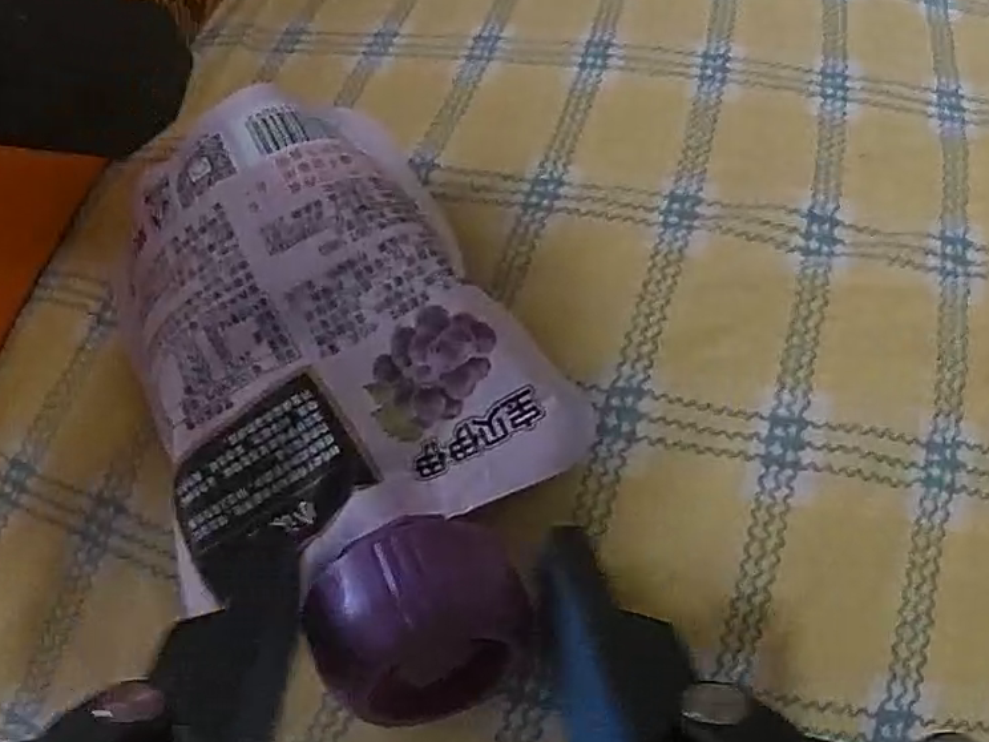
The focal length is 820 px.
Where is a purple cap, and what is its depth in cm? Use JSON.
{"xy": [416, 622], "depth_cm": 10.2}
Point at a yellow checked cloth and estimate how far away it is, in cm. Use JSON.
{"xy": [955, 240], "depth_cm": 14.1}
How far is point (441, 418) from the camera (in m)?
0.13
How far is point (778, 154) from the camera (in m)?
0.16
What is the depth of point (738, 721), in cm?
7.4
